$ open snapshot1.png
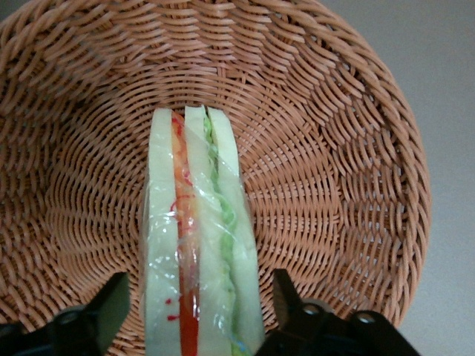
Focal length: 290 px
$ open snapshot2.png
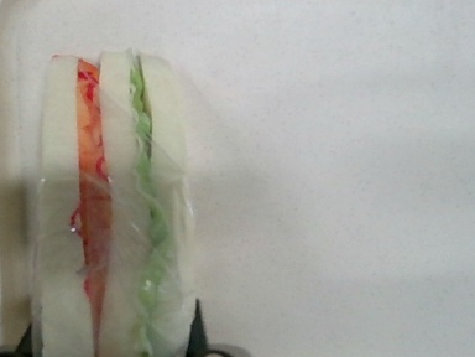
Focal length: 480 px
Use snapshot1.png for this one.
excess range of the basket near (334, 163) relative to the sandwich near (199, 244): 0.081 m.
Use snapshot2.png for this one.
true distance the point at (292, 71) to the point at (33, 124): 0.109 m.
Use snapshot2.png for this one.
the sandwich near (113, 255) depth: 0.132 m.
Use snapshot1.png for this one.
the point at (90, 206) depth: 0.200 m.
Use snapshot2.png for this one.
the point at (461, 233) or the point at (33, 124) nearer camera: The point at (33, 124).
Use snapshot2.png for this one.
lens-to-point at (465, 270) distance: 0.223 m.
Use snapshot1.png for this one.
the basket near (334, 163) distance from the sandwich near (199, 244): 0.123 m.
